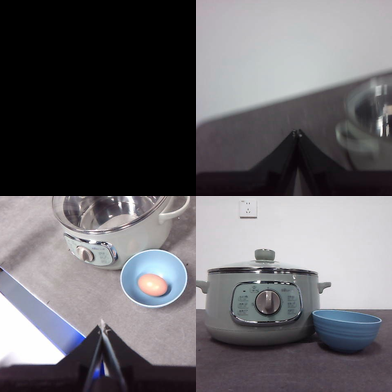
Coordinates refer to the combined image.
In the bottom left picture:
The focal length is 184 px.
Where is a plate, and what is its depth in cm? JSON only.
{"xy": [173, 271], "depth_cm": 36.7}
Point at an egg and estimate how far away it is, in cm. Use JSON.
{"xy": [152, 284], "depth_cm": 35.5}
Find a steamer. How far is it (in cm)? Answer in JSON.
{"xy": [132, 237], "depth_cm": 33.0}
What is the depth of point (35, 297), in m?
0.47
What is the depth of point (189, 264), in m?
0.40
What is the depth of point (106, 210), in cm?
47.4
